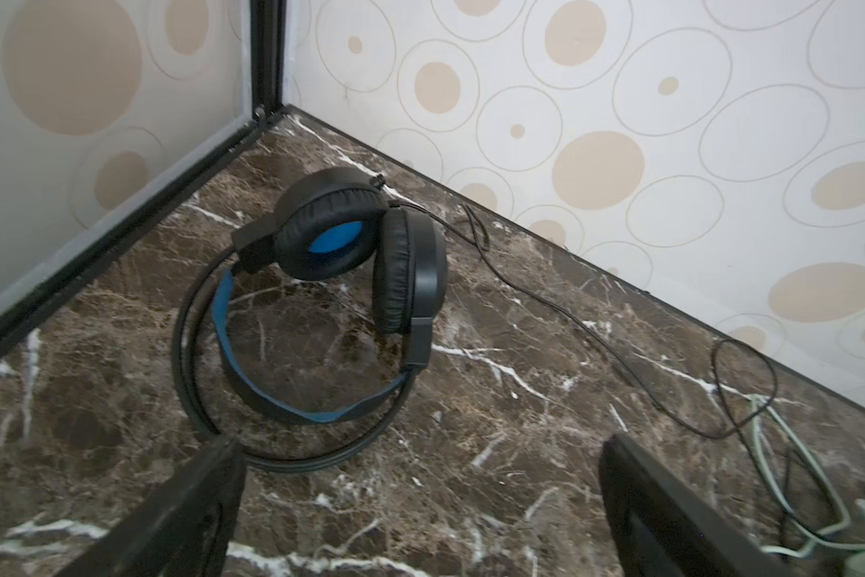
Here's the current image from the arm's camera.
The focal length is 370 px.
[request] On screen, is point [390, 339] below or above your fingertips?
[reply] above
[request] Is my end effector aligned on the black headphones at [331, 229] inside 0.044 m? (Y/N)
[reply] N
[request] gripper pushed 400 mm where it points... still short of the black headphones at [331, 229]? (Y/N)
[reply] N
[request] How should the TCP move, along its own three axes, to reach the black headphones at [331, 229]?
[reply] 0.071 m to the left, then 0.038 m down, then 0.227 m forward
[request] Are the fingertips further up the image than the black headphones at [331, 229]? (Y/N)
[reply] N
